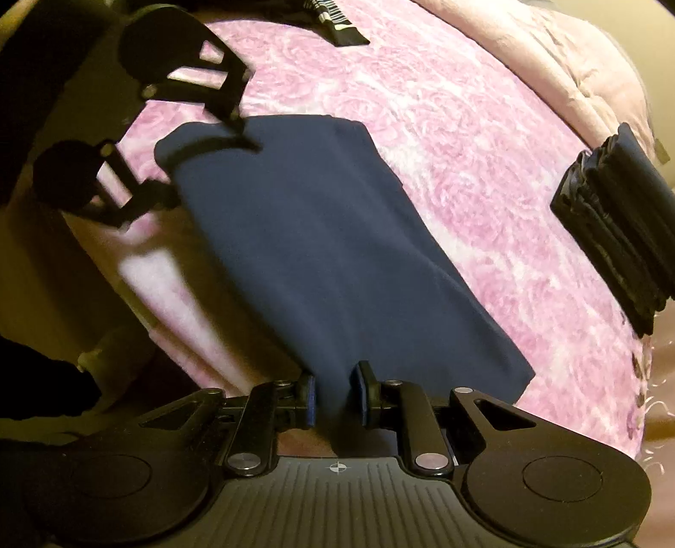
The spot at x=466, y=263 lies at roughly 13.4in from the camera.
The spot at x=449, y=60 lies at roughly 23.1in from the camera.
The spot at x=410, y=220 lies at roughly 12.2in from the camera.
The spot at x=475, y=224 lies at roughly 14.8in from the camera.
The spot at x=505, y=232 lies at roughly 15.4in from the camera.
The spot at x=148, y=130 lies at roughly 11.1in from the camera.
